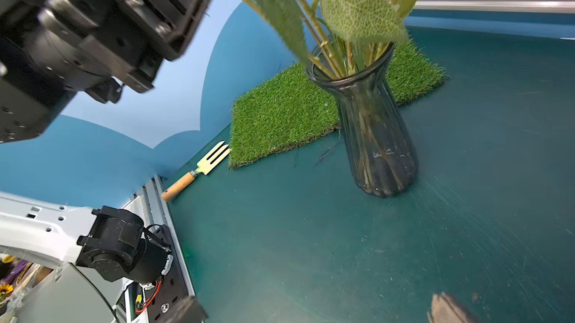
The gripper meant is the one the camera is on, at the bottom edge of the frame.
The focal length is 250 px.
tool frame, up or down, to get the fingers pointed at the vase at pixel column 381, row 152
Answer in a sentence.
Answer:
It's down.
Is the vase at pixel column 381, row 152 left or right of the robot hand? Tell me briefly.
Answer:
Right.
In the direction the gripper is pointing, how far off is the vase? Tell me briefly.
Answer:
25.7 centimeters more.
